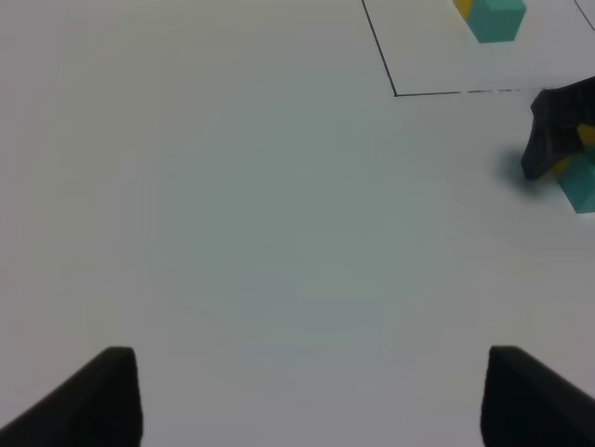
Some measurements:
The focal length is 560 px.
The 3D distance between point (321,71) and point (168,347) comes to 310 mm.
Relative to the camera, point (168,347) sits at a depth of 367 mm.
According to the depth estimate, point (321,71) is 549 mm from the camera.
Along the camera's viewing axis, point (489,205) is 455 mm out.
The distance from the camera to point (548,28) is 615 mm.
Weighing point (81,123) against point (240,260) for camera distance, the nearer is point (240,260).
